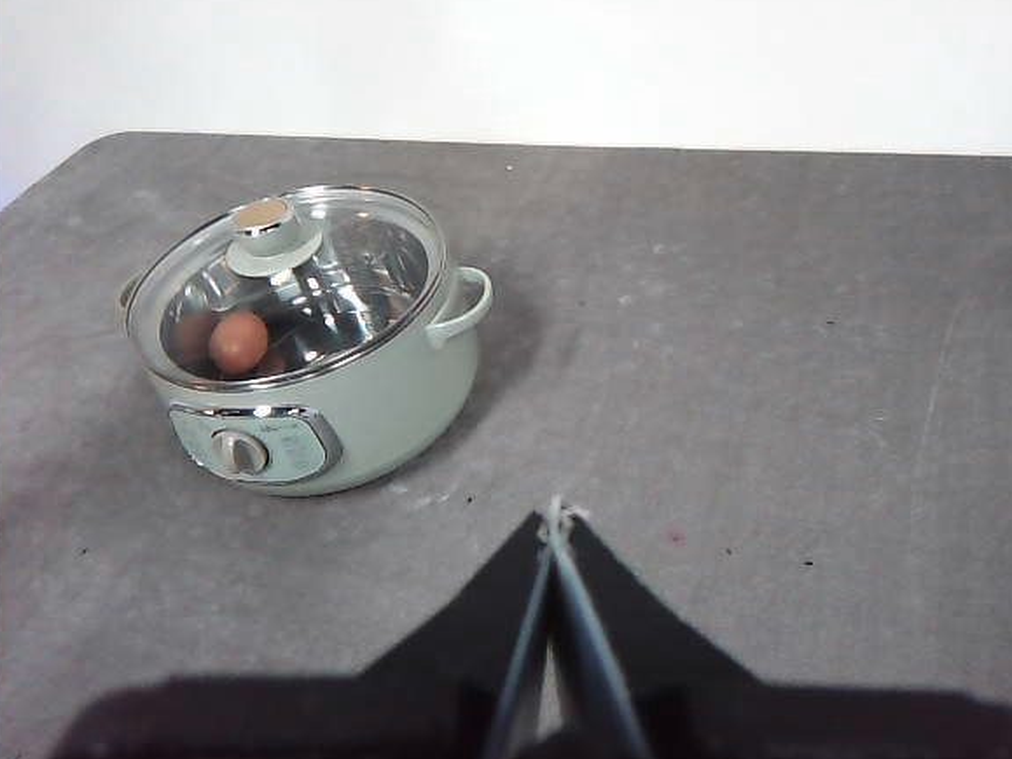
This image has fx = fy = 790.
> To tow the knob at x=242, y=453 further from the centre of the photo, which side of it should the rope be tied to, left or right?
left
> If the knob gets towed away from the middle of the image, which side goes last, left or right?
right
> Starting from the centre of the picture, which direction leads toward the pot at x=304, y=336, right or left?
left
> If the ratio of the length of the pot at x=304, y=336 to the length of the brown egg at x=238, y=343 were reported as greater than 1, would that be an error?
no
